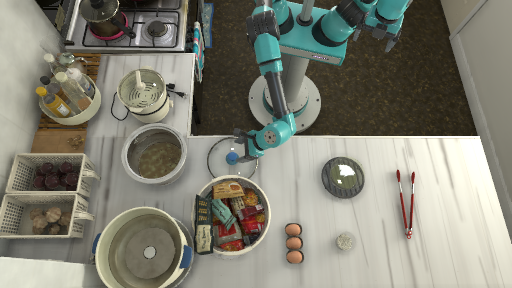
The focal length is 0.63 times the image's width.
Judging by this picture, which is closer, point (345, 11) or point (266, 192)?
point (266, 192)

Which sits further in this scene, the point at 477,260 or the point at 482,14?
the point at 482,14

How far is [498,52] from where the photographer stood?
2.26 metres

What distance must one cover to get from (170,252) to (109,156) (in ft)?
1.70

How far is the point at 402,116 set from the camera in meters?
2.47

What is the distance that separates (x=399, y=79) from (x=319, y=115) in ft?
2.44

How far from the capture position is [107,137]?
139.8 cm

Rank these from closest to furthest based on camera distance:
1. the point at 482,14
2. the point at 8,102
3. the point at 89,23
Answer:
the point at 8,102
the point at 89,23
the point at 482,14

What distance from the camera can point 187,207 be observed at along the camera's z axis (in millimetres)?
1301

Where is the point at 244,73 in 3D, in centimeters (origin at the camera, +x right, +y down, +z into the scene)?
(-9.0, -55.0, 255.4)

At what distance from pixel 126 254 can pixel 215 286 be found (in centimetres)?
33.8

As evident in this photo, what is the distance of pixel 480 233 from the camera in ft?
4.30

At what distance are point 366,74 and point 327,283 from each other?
1.85 m

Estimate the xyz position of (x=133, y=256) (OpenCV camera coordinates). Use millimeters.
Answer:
(-411, 377, 1099)

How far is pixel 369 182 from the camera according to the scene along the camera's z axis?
1.37 m

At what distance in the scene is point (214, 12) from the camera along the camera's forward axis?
2.77m

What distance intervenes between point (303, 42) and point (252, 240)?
3.366ft

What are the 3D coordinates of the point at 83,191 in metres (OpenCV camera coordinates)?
(-0.653, 0.180, 1.240)

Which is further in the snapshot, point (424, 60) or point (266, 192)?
point (424, 60)

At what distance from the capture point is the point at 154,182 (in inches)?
47.01

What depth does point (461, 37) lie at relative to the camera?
8.666 ft

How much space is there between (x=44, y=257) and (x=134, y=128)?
587mm

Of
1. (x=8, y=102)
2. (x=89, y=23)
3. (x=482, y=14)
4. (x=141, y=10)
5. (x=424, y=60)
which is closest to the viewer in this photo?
(x=8, y=102)
